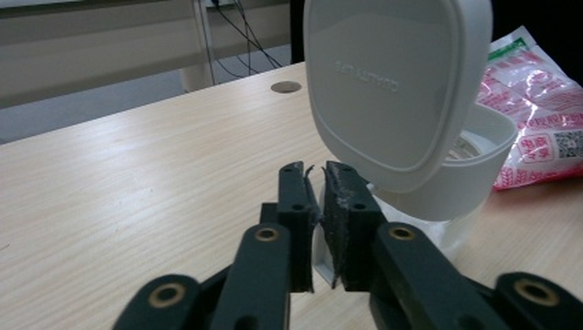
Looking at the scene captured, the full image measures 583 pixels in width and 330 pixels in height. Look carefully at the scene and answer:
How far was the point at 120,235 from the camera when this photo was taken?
0.782 ft

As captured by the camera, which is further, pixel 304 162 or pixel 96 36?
pixel 96 36

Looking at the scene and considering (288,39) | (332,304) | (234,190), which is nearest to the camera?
(332,304)

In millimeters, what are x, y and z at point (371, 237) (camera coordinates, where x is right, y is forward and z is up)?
(21, 79, -19)

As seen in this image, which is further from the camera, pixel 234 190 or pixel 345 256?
pixel 234 190

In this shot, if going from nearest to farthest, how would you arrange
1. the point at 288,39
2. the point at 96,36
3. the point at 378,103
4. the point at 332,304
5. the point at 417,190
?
the point at 378,103, the point at 417,190, the point at 332,304, the point at 96,36, the point at 288,39

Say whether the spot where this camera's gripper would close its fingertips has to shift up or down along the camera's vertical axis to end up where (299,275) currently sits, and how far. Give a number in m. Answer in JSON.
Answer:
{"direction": "down", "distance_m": 0.023}

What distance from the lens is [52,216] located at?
0.256m

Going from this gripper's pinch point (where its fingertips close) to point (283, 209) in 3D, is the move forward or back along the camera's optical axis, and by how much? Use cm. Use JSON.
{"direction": "back", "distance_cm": 3.2}

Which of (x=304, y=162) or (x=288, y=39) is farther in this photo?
(x=288, y=39)

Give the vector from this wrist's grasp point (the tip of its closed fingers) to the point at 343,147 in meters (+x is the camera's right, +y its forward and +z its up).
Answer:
(0.015, 0.030, 0.016)

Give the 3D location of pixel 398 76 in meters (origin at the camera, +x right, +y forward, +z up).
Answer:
(0.037, 0.103, 0.031)

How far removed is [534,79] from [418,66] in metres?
0.300

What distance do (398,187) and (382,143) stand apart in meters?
0.021

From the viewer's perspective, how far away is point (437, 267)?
0.197 feet

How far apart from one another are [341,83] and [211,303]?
10.0 cm

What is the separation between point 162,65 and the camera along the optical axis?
1.552 meters

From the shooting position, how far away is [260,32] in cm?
165.4

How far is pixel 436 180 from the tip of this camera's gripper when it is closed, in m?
0.063

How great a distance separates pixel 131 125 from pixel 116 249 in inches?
8.34

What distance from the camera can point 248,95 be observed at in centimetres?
45.8

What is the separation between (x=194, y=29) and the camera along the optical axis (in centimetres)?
151.8

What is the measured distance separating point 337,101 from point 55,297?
0.221 m

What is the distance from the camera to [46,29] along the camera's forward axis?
126.2 centimetres

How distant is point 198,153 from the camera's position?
33.2 centimetres

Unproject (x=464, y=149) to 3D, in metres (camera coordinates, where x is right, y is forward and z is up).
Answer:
(0.100, 0.172, 0.009)

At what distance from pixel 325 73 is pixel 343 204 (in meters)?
0.074
